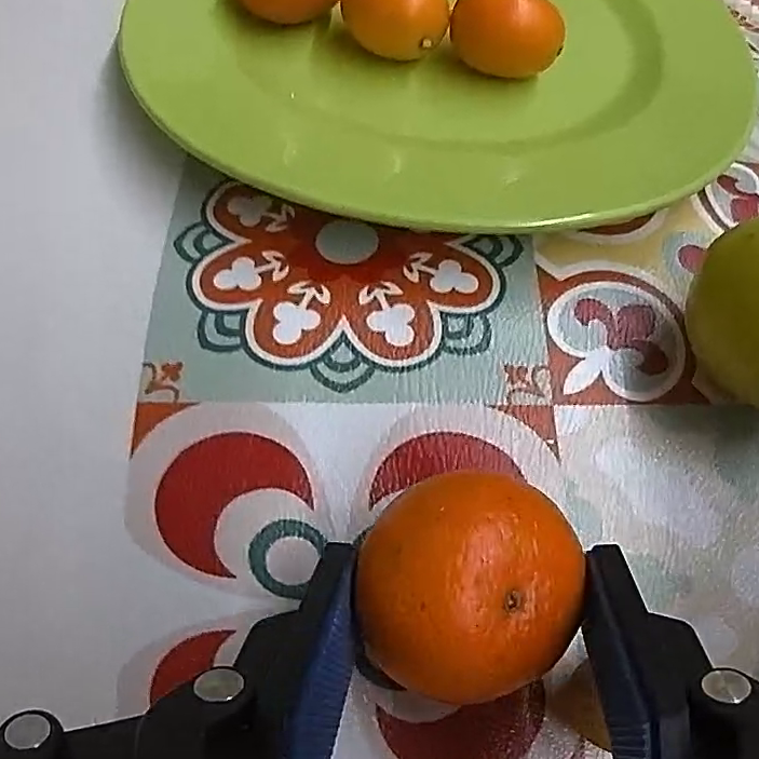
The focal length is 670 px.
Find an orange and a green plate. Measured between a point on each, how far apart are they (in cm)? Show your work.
Orange: at (470, 586), depth ≈ 9.8 cm
Green plate: at (587, 145), depth ≈ 17.8 cm
Offset in the image plane ≈ 10.5 cm
Depth offset = 17.8 − 9.8 = 8.0 cm
Straight-line distance = √(offset in the image plane² + depth offset²) = √(10.5² + 8.0²) = 13.2 cm
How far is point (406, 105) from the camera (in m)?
0.183
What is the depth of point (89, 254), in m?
0.155
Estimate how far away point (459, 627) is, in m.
0.096
